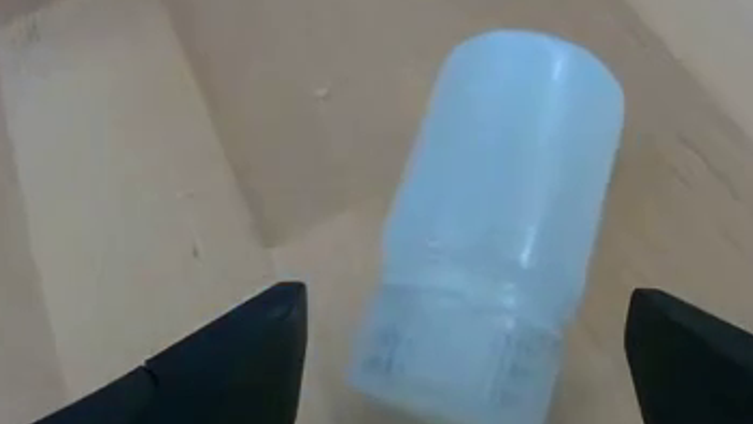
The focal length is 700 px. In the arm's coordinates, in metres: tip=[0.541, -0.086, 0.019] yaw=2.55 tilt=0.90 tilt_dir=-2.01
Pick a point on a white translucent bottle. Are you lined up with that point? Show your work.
White translucent bottle: at (493, 222)
Spot straight below the gripper: (470, 319)
Error right in the picture: about 0.005 m
Error up in the picture: about 0.012 m
Picture right, in the arm's axes = (cos(yaw), sin(yaw)) = (cos(2.55), sin(2.55)) = (-0.830, 0.558)
Picture up, in the arm's axes = (-sin(yaw), cos(yaw)) = (-0.558, -0.830)
Move = error right * picture right + error up * picture up = 0.005 * (-0.830, 0.558) + 0.012 * (-0.558, -0.830) = (-0.011, -0.007) m
New position = tip + move = (0.541, -0.086) + (-0.011, -0.007) = (0.530, -0.093) m
Distance to move = sqrt((-0.011)^2 + (-0.007)^2) = 0.013 m
Lined up (within 0.02 m)? 0.013 < 0.02, so yes
